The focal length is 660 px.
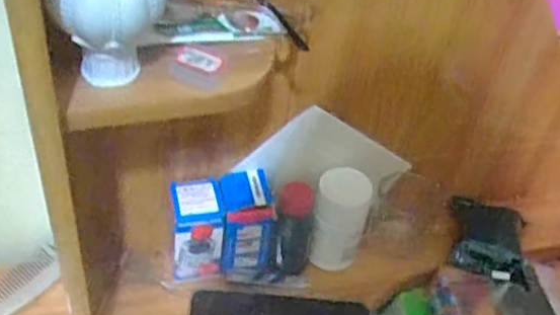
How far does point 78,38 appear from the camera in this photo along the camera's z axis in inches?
13.56

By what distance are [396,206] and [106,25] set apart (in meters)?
0.401

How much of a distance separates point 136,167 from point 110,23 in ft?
0.803

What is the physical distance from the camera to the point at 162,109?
38.6cm

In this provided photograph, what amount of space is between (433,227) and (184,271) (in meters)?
0.257

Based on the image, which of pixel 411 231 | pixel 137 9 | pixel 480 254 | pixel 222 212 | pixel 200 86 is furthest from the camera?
pixel 411 231

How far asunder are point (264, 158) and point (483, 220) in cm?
25.1

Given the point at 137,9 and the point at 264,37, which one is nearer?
the point at 137,9

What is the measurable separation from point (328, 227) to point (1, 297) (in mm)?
295

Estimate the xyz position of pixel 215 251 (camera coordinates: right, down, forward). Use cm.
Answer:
(-5.7, 8.3, 58.3)

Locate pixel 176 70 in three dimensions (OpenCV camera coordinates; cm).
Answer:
(-6.1, -5.1, 38.5)

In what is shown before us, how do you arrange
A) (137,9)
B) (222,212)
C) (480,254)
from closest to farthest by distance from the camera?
1. (137,9)
2. (222,212)
3. (480,254)

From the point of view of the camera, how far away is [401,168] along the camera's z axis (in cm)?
63.5

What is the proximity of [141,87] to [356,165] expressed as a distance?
0.937 feet

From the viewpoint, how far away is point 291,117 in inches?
22.20

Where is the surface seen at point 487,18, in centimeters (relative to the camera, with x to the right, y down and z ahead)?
(19.5, -13.1, 62.3)

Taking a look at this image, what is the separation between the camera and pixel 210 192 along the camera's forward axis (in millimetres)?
560

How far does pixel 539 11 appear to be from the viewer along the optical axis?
1.970 feet

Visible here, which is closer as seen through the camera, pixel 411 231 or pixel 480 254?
pixel 480 254

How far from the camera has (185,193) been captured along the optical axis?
1.826ft

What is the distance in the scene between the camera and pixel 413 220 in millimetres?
668

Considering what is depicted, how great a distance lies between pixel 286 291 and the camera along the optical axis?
59.8 cm
